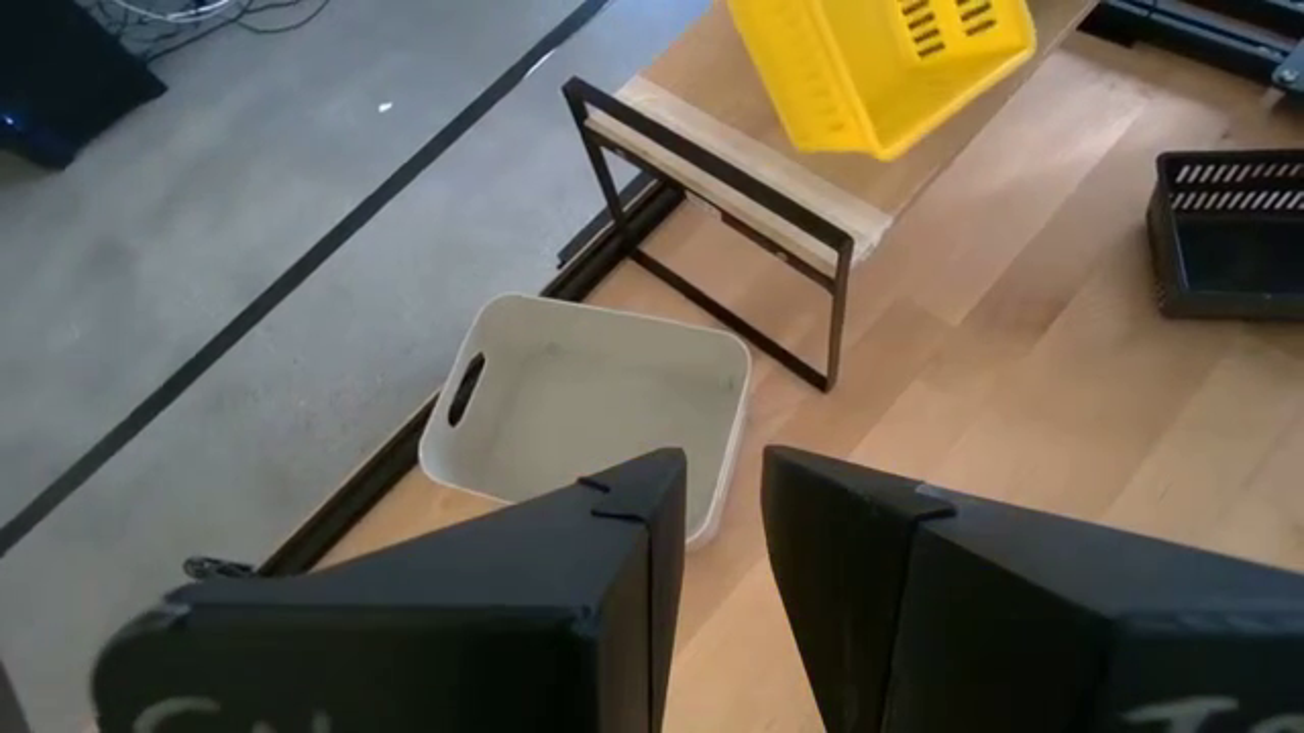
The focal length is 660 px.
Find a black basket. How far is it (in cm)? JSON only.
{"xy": [1225, 216], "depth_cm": 48.0}
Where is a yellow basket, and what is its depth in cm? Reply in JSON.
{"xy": [871, 64], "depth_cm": 36.1}
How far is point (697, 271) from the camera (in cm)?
56.7
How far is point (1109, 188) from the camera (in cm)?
51.8
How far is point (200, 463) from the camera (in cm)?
144.5
